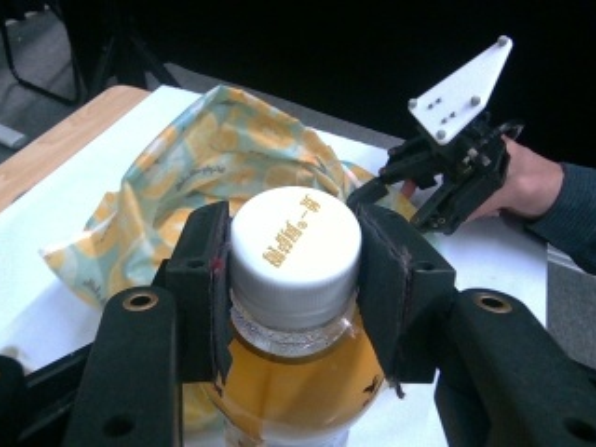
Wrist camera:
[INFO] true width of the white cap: 3 centimeters
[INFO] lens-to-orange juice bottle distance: 10 centimeters
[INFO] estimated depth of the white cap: 10 centimeters
